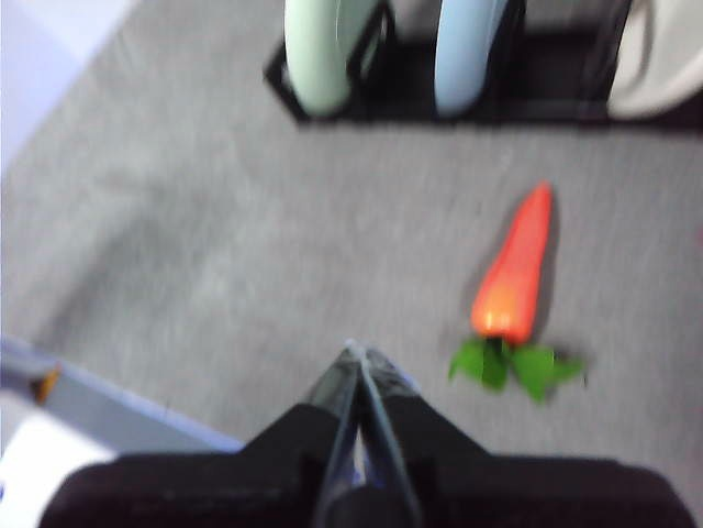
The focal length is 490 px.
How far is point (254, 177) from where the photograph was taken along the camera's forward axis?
1.795 feet

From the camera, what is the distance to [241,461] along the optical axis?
0.189ft

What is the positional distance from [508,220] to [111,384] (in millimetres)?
403

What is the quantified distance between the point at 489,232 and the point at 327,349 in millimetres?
165

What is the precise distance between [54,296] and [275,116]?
33.5 cm

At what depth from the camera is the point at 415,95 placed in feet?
1.638

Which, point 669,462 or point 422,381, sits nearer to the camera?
point 669,462

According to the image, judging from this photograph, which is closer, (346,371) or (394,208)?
(346,371)

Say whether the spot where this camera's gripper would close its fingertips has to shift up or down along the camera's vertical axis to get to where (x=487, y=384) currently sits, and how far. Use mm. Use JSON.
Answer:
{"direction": "down", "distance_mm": 52}

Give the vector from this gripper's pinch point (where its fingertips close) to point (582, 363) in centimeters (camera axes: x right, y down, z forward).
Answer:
(14.2, 3.8, 18.3)

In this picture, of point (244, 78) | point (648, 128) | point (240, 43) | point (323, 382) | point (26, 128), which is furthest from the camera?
point (26, 128)

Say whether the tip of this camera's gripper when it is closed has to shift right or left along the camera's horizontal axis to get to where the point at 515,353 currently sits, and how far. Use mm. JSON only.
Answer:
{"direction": "right", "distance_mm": 101}

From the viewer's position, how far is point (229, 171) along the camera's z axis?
1.869 ft

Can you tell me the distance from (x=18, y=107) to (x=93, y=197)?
321 millimetres

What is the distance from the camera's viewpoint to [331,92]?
45.9cm

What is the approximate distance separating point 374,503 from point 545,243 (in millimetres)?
346

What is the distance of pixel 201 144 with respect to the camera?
61.3 centimetres

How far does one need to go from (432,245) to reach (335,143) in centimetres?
17.5

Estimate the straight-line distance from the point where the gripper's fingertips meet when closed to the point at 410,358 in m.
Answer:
0.257

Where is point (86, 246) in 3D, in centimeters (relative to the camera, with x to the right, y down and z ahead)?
(-33.4, -1.9, 60.7)

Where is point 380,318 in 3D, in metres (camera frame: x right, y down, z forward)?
(0.017, 0.046, 0.408)

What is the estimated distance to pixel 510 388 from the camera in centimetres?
34.5

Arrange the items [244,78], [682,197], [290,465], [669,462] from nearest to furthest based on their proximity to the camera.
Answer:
[290,465], [669,462], [682,197], [244,78]

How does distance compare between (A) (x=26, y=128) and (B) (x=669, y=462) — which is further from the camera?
(A) (x=26, y=128)

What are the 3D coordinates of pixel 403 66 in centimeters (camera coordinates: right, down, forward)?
(4.6, -20.8, 52.6)

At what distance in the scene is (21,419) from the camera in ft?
1.683

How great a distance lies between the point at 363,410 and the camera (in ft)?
0.361
